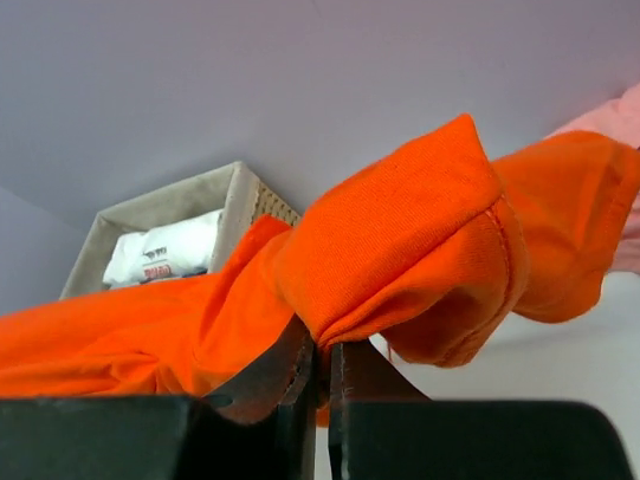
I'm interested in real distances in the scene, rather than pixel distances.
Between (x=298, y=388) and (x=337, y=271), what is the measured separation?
3.7cm

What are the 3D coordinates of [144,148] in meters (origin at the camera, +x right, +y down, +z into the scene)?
(-0.259, -0.136, 0.710)

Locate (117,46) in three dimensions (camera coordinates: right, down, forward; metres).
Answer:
(-0.237, -0.227, 0.564)

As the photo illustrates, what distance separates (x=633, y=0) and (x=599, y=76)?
0.09 meters

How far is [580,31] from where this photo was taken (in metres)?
0.47

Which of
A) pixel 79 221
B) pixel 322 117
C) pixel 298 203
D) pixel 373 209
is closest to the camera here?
pixel 373 209

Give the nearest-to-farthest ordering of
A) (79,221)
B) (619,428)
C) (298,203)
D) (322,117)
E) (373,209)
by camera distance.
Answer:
(373,209), (619,428), (322,117), (298,203), (79,221)

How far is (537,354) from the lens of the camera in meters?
0.49

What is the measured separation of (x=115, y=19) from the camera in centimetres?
53.5

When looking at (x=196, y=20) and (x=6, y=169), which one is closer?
(x=196, y=20)

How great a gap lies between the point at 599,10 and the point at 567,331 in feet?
1.08

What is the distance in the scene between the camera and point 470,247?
4.31 inches

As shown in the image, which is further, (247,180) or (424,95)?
(247,180)

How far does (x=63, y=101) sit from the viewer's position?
649 mm

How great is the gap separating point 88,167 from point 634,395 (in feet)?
2.62

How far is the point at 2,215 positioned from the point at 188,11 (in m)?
0.55

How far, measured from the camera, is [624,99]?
0.50 metres

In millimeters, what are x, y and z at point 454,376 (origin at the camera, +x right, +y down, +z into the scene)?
(157, 159, 533)

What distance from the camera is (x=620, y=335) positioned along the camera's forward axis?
0.46 metres

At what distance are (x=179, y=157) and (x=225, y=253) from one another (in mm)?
194

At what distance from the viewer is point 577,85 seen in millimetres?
522

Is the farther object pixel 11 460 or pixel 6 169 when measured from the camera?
pixel 6 169

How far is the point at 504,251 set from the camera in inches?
4.44
